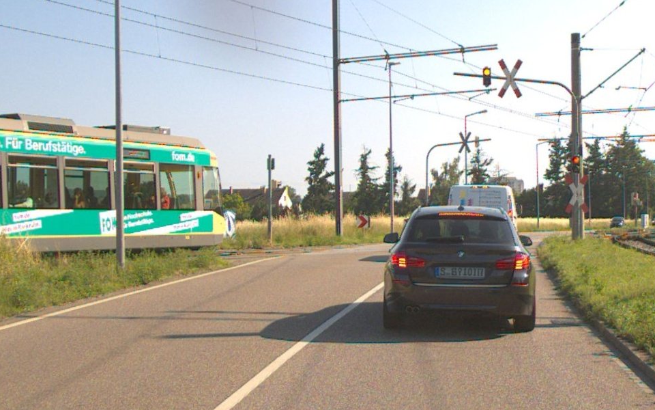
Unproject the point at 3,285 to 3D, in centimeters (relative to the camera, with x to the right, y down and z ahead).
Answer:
(-482, 114, 1701)

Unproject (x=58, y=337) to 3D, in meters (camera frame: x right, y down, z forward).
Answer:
(-3.00, 1.42, 12.71)

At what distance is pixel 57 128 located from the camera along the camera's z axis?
1111 inches

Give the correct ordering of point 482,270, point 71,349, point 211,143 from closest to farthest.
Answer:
point 71,349, point 482,270, point 211,143

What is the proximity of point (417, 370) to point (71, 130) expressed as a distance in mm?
20116

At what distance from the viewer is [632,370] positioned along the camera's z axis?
33.0 feet

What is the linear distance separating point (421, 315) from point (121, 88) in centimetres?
996

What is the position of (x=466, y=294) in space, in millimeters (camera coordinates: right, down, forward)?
(1571, 961, 12394)

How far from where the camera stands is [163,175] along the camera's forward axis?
31.4m

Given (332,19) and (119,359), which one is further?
(332,19)

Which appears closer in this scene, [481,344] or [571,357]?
[571,357]

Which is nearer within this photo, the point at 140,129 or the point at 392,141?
the point at 140,129

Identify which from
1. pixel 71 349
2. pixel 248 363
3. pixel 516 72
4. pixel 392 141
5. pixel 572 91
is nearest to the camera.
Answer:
pixel 248 363

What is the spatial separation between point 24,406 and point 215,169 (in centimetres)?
2497

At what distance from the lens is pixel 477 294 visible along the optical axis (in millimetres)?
12342

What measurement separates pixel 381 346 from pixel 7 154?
16853 millimetres

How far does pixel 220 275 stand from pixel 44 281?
4.97 m

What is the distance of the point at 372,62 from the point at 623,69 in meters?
11.3

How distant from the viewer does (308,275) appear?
23015 mm

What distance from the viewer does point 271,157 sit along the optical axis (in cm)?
4175

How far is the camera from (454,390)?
29.9ft

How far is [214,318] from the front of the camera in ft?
47.9

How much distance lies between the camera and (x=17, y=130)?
27016 millimetres
